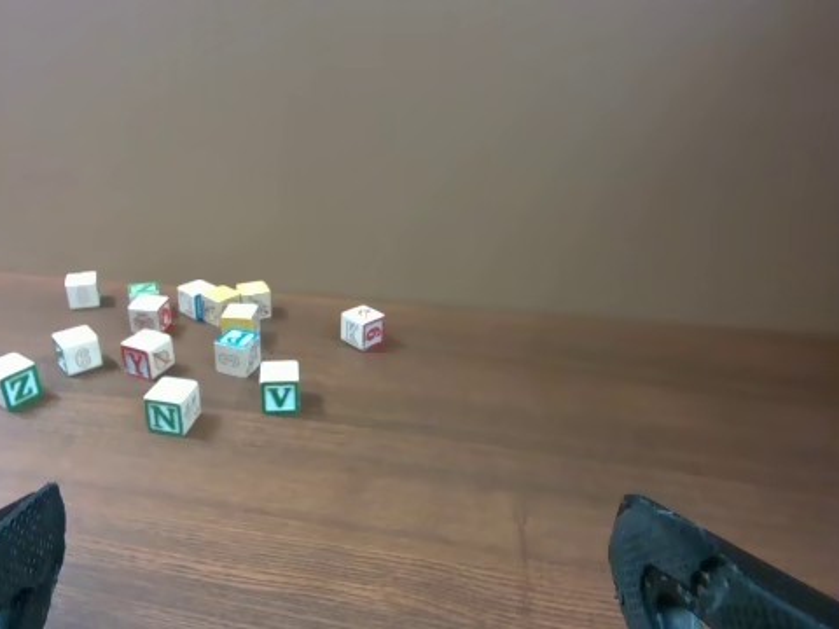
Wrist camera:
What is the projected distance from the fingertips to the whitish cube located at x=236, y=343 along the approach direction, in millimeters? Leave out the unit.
357
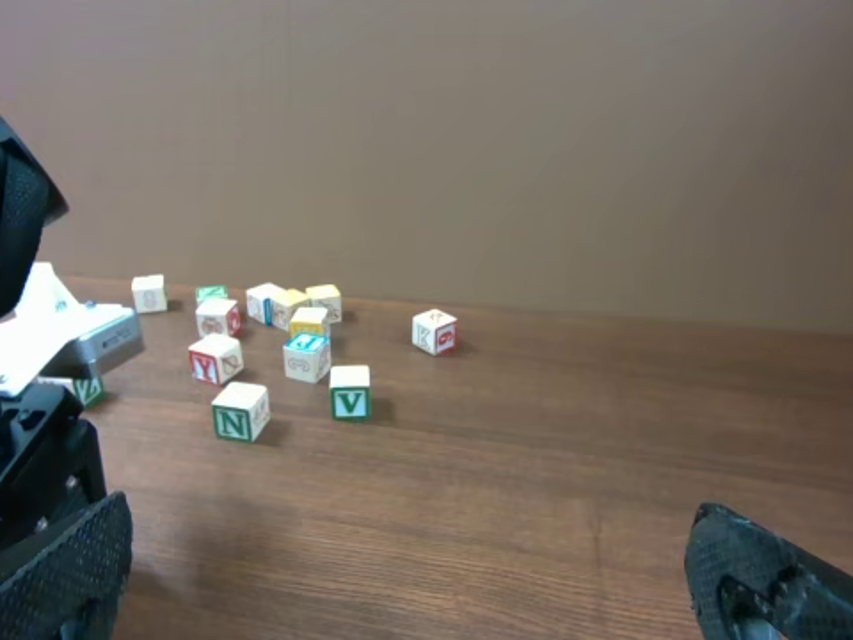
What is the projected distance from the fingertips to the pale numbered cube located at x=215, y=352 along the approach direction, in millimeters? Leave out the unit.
348
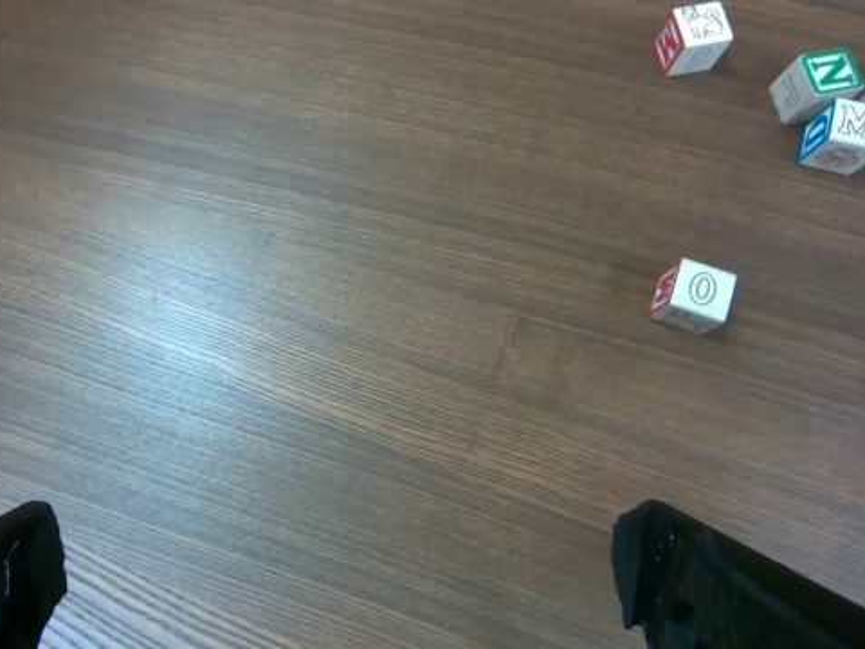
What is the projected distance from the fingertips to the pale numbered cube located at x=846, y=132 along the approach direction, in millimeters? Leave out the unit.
299
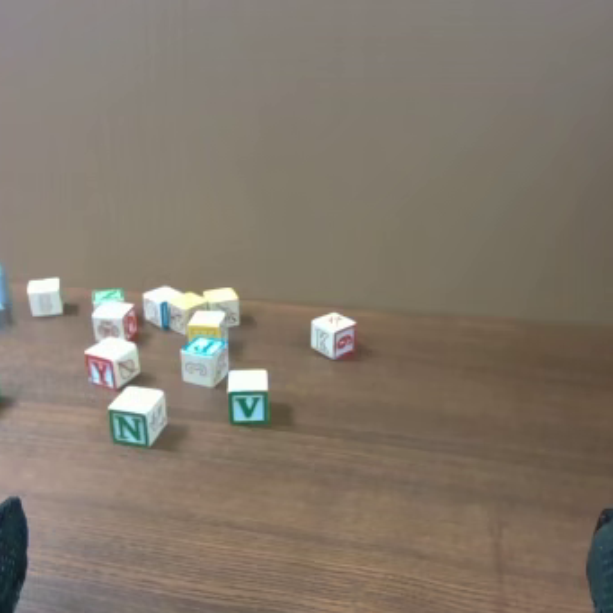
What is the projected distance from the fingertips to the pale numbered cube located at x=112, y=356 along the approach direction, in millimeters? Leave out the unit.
348
